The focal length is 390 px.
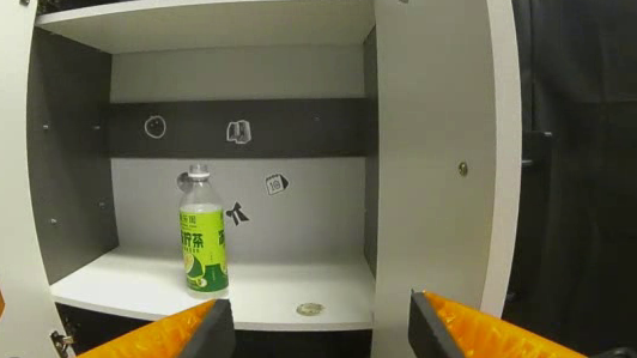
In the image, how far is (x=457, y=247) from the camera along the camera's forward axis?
0.719ft

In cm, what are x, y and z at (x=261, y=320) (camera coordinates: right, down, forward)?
(-7.1, 20.7, 45.8)

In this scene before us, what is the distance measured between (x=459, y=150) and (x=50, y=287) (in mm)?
571

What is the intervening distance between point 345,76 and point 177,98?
1.109 feet

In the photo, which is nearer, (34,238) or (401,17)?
(401,17)

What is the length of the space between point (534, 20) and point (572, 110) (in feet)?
1.242

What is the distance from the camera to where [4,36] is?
1.033 feet

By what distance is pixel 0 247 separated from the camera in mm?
338

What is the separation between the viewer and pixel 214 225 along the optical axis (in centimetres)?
53.5

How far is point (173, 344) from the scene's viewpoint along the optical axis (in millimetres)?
114

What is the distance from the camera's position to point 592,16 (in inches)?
30.74

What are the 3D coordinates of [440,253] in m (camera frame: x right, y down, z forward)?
(0.082, 0.059, 0.248)

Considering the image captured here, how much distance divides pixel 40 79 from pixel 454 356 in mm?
581

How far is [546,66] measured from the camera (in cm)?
99.2

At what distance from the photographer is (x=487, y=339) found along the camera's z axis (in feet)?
0.348

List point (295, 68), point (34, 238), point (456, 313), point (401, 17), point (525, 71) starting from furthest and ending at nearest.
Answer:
1. point (525, 71)
2. point (295, 68)
3. point (34, 238)
4. point (401, 17)
5. point (456, 313)

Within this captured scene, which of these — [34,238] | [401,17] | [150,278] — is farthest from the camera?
[150,278]

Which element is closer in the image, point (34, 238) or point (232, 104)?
point (34, 238)

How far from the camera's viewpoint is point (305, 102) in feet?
2.387

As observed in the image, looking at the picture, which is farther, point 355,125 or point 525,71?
point 525,71

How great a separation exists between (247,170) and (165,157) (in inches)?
6.66

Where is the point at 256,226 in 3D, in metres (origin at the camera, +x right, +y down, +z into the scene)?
(-0.123, 0.112, 0.763)

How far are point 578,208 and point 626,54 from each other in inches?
19.48
